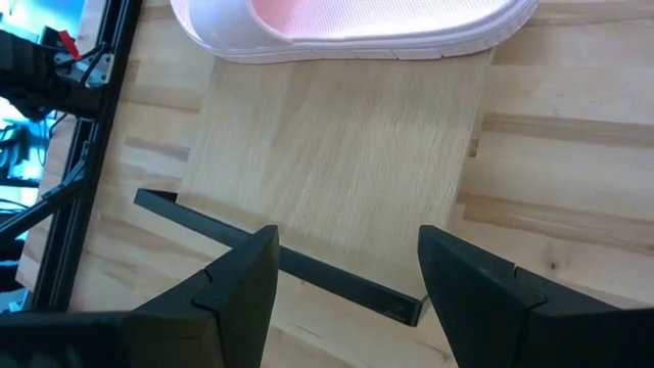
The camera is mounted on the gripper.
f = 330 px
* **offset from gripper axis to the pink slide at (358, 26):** 7 mm right and 73 mm up.
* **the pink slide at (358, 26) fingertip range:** 131 mm.
